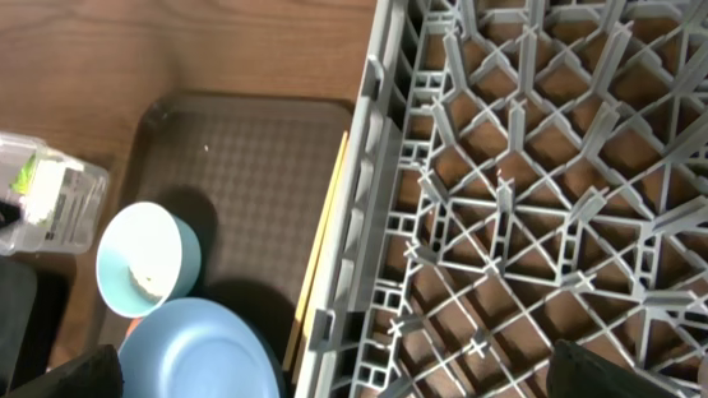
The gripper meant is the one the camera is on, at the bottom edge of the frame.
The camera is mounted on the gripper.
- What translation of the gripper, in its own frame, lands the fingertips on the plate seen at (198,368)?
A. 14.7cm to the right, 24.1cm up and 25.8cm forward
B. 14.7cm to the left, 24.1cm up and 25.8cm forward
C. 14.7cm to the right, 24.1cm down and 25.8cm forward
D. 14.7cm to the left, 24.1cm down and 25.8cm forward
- D
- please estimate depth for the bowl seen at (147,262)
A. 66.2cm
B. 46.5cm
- B
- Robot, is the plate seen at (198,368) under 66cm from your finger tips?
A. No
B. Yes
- B
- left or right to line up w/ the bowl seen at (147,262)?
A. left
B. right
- A
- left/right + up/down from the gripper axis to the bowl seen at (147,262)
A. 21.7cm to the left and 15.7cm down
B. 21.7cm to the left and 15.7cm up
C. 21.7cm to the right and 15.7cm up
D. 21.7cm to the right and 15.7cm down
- A
